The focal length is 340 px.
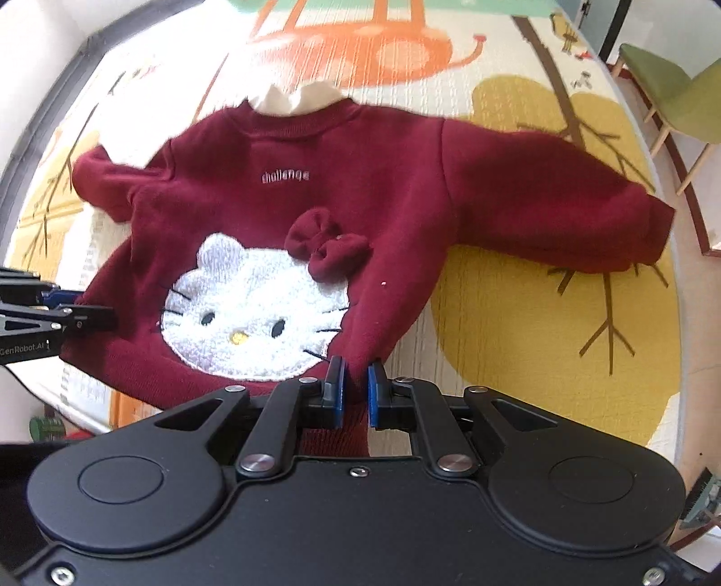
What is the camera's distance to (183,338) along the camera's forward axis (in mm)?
244

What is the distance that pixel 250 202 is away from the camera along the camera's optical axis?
286mm

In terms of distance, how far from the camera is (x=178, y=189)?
0.916 feet

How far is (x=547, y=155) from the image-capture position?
23.4cm

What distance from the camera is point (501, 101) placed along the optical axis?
33.1 centimetres

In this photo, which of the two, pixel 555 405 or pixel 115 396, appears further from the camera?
pixel 115 396

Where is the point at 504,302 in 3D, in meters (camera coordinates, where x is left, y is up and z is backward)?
(-0.124, -0.013, -0.270)

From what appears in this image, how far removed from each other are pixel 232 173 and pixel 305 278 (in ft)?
0.44

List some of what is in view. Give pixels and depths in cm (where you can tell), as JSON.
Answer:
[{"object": "green chair", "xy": [671, 85]}, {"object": "patterned play mat", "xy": [540, 325], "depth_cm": 26.0}]

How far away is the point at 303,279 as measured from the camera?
0.26 metres

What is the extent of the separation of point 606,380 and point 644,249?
126 mm

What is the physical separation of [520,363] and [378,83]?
350mm

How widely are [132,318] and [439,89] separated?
0.41 metres

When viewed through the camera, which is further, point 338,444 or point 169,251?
point 169,251

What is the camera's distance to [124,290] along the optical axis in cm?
24.4

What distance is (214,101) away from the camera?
1.308ft

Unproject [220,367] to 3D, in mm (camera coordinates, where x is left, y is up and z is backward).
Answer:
(103, -59, -231)

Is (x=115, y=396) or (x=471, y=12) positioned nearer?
(x=115, y=396)
